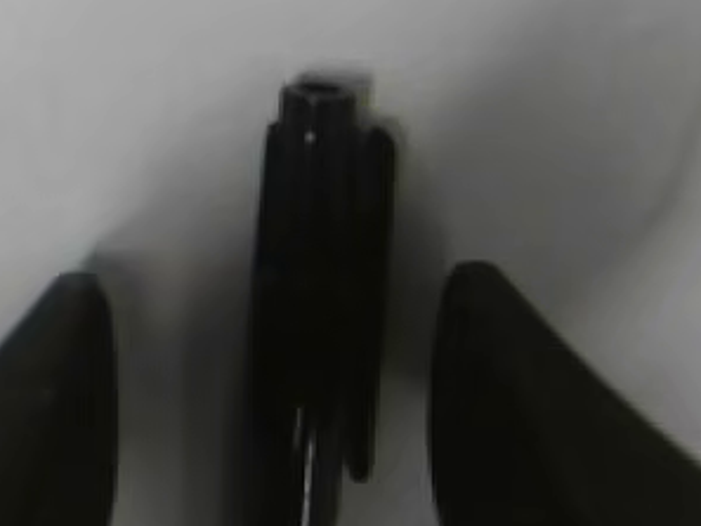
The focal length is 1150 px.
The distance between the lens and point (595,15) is eleven centimetres.
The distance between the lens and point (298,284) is twelve centimetres.
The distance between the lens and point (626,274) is twelve centimetres.
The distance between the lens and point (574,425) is nine centimetres.
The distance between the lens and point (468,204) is twelve centimetres.
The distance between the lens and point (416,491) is thirteen centimetres.
